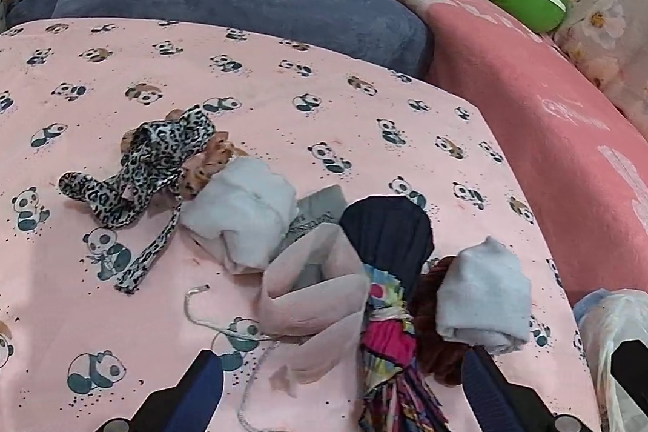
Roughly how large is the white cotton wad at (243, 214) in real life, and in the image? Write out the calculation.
Real size ~ 6.0 cm
Edge pixels: (209, 253), (279, 175)
Size in pixels = sqrt((279 - 209)**2 + (253 - 175)**2) = 105 px
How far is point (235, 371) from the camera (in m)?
0.181
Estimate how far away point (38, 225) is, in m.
0.176
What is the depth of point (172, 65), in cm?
29.9
